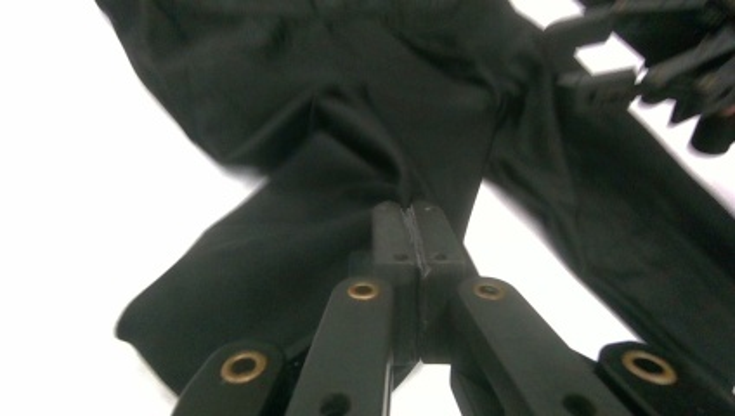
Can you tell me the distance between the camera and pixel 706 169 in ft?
1.181

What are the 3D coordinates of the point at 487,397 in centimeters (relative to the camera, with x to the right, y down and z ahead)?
(2.1, 3.3, 6.6)

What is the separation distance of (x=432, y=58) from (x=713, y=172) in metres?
0.310

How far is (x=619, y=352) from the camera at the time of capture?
0.058 metres

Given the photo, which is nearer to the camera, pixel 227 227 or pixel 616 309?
pixel 227 227

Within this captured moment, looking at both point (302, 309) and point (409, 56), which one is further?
point (409, 56)

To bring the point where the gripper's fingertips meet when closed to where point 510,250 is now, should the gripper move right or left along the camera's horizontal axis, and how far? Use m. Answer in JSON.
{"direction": "right", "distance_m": 0.075}

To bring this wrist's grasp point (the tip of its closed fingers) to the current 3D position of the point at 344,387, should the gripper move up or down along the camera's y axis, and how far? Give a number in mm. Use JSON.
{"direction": "down", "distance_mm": 17}

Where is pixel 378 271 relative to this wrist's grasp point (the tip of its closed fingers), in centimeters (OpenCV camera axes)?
(-0.7, 0.6, -3.3)

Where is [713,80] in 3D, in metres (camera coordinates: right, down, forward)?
(0.182, -0.067, 0.197)

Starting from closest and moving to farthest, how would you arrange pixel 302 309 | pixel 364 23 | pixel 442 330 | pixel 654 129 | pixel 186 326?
1. pixel 442 330
2. pixel 186 326
3. pixel 302 309
4. pixel 364 23
5. pixel 654 129

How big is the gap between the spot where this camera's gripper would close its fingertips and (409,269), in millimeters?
32

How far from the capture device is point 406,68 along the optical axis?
0.260 meters

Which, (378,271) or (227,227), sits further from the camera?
(227,227)

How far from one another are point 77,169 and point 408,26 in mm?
230

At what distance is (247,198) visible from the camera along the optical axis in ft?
0.587

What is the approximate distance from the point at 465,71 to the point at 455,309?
0.800 feet

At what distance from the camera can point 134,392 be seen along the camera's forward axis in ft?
0.425

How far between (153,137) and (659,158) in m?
0.368

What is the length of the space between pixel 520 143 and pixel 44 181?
0.271 m

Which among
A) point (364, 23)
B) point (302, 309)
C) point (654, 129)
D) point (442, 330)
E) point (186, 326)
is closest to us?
point (442, 330)

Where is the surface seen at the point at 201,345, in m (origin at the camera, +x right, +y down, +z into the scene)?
(-0.057, 0.047, 0.129)

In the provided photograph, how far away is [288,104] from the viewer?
20.3 centimetres

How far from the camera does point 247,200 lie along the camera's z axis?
178 millimetres

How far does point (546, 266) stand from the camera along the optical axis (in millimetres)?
227

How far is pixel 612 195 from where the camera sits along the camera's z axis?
28.8cm
